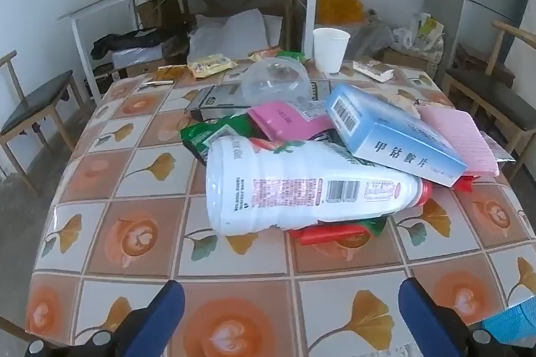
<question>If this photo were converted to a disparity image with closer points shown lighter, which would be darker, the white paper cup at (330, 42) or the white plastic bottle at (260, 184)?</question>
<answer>The white paper cup</answer>
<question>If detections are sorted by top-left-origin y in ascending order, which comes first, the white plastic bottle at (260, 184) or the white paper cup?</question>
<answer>The white paper cup</answer>
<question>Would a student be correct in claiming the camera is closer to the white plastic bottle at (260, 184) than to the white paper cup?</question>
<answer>Yes</answer>
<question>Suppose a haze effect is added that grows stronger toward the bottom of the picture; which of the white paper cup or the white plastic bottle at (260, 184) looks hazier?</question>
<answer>The white plastic bottle</answer>
